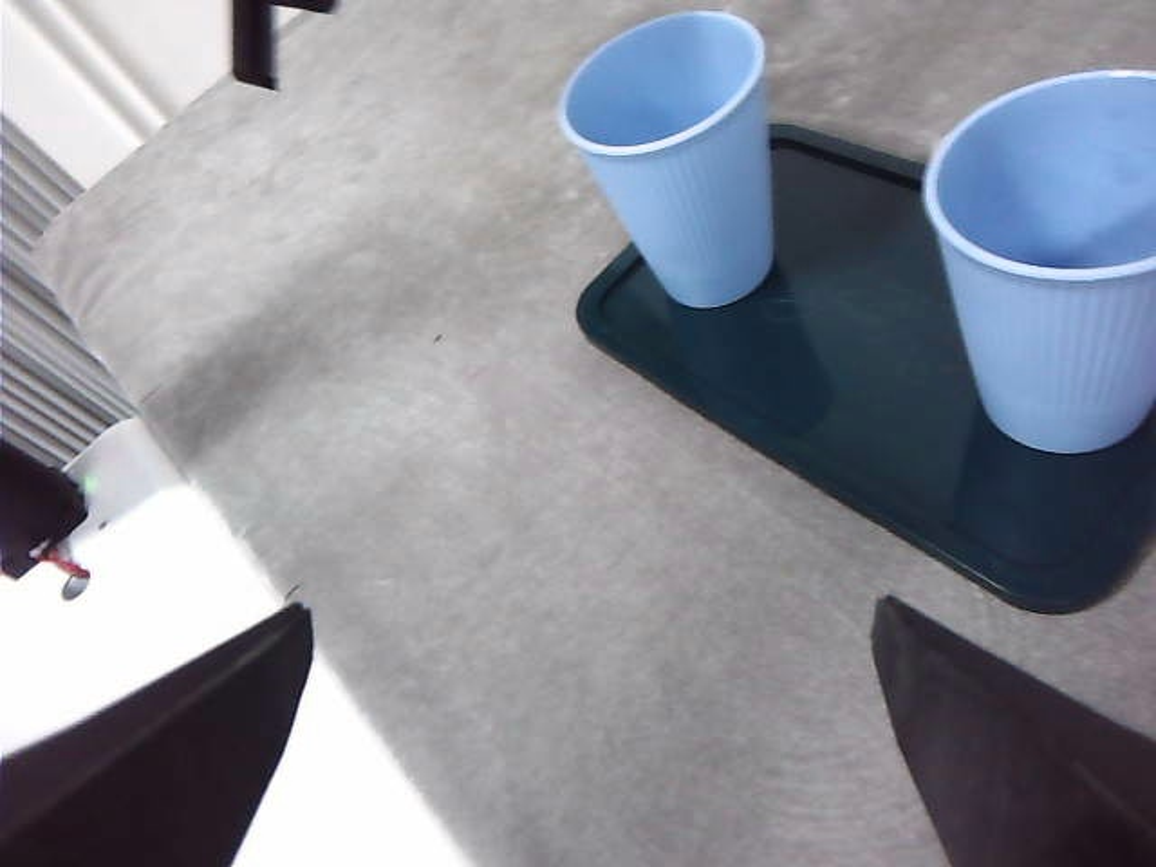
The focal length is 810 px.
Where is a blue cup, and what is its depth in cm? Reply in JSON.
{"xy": [663, 109], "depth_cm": 36.9}
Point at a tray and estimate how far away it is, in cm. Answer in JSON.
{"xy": [837, 371], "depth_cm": 35.0}
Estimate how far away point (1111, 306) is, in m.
0.220
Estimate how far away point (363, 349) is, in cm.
47.7
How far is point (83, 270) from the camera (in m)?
0.663
